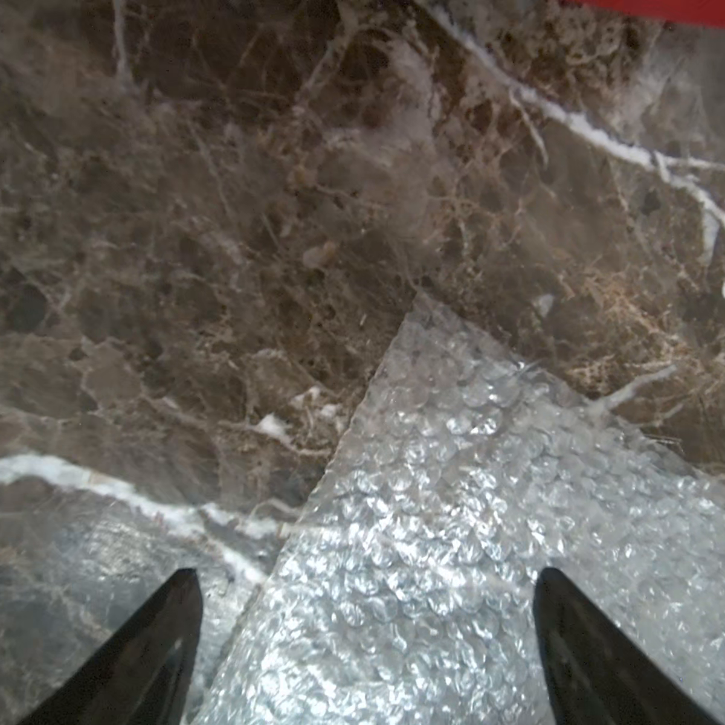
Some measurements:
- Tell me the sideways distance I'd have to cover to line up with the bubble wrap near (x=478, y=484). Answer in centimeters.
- 4.2 cm right
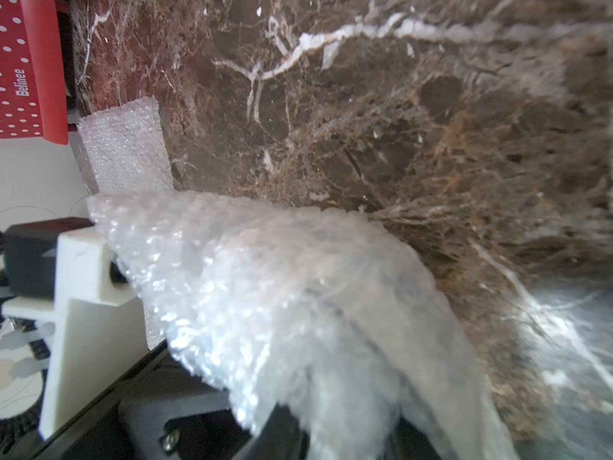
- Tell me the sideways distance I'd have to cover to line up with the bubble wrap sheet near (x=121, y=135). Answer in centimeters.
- 25.9 cm left
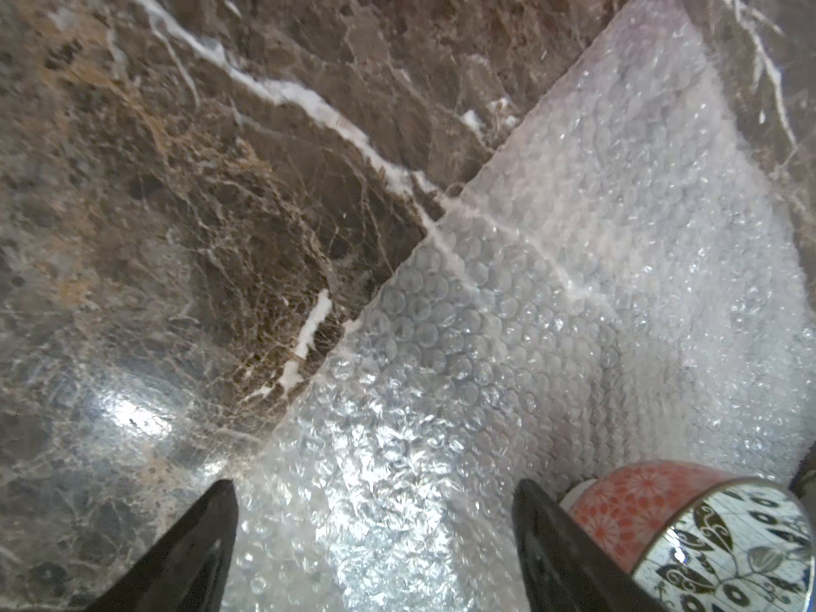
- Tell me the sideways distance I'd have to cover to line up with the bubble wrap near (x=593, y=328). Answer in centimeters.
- 11.2 cm right
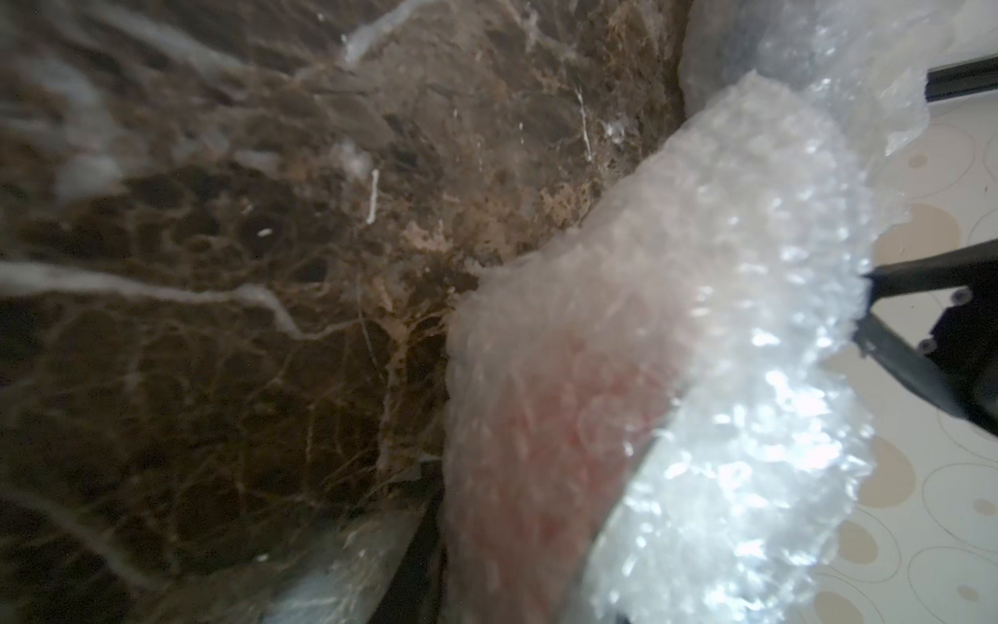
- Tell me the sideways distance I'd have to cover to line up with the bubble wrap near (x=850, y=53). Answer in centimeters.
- 12.8 cm right
